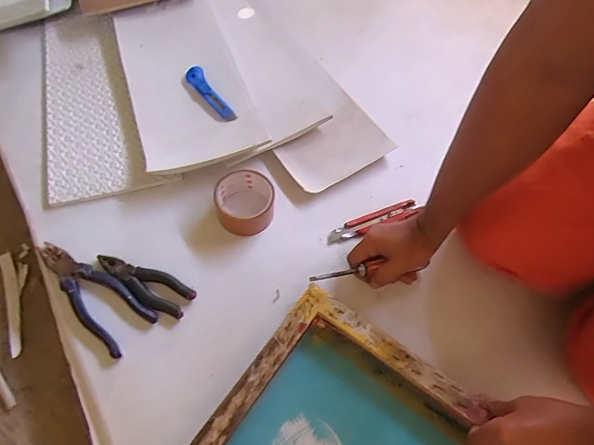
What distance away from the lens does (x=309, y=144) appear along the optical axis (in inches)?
26.23

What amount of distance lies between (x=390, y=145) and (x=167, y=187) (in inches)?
14.43

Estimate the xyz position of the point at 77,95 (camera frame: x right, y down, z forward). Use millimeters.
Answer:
(-373, -216, 679)

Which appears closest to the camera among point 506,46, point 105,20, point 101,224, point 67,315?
point 506,46

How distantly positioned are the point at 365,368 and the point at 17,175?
1.931ft

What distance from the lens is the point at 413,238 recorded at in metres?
0.537

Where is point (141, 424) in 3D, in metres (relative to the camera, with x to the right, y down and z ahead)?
(-0.182, 0.238, 0.468)

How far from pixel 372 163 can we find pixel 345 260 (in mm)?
175

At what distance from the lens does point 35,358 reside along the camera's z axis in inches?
22.11

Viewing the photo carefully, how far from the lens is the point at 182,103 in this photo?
690 mm

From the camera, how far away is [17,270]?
0.600 metres

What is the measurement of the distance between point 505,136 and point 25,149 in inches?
27.23

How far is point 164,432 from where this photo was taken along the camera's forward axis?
18.42 inches

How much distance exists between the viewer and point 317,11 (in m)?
0.878

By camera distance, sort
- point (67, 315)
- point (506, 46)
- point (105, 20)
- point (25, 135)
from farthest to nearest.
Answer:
point (105, 20) > point (25, 135) > point (67, 315) > point (506, 46)

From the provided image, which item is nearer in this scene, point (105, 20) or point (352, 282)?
point (352, 282)

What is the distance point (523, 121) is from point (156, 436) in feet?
1.718

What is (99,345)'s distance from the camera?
500 millimetres

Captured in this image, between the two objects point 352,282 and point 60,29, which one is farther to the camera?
point 60,29

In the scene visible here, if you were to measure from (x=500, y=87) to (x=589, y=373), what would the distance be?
0.338 m

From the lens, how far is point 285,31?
0.835m

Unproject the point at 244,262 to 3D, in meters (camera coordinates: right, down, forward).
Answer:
(-0.076, 0.059, 0.578)
